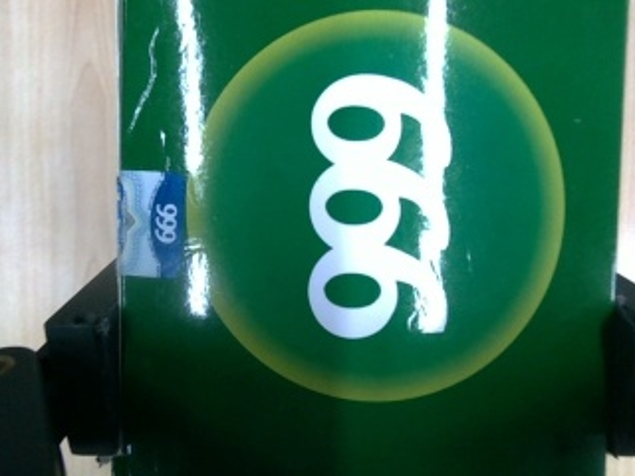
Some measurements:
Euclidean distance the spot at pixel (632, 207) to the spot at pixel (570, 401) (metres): 0.352
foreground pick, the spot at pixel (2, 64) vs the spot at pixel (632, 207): spot at pixel (2, 64)
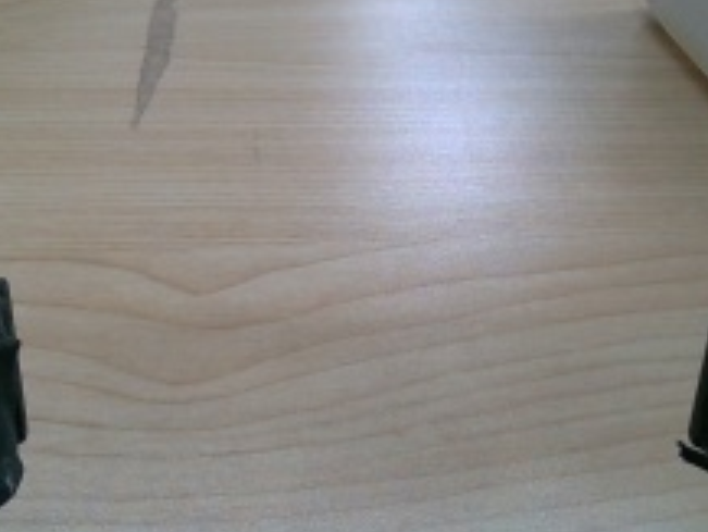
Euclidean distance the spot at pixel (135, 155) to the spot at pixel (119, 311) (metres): 0.057
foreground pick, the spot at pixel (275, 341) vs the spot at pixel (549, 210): spot at pixel (275, 341)
